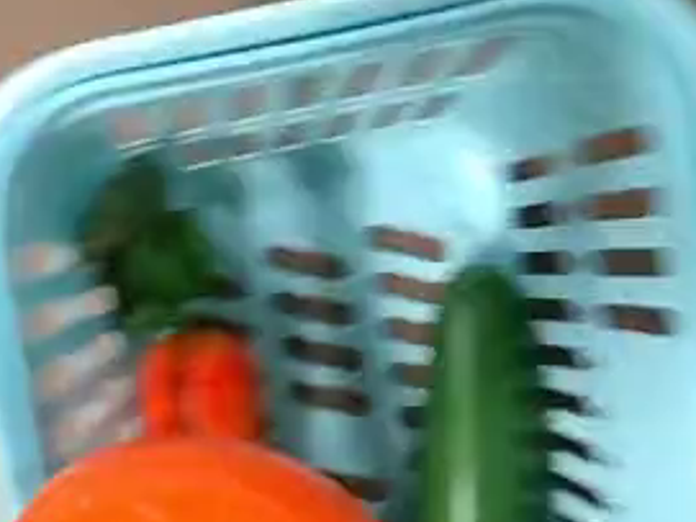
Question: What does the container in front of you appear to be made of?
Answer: It appears to be made of light blue plastic.

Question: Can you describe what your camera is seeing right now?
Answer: A blurry view into a light blue plastic basket holding a long green vegetable, a dark green item and red-orange items.

Question: Would point x=327, y=173 be more than 24 cm from the camera in this shot? Return a boolean.
Answer: True

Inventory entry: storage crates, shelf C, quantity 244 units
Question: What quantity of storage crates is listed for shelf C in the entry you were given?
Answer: 244 units

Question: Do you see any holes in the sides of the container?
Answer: Yes, rectangular slots.

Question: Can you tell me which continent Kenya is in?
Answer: Kenya is in Africa.

Question: From the camera's point of view, which is nearer: point x=21, y=199 or the small red vegetable at x=196, y=376?
Answer: Point x=21, y=199

